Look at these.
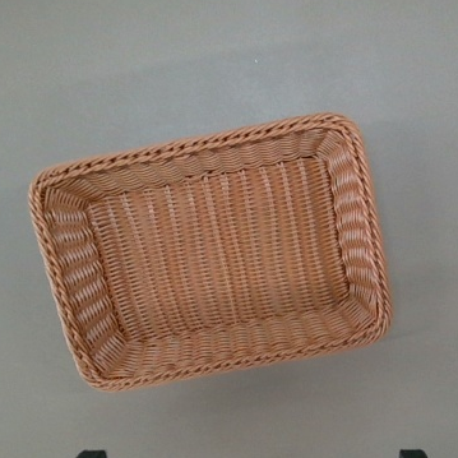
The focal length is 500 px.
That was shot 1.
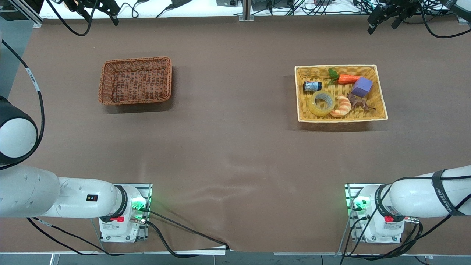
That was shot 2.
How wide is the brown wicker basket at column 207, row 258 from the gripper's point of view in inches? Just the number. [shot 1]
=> 9.4
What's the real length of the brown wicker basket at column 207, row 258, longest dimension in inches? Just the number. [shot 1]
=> 13.5
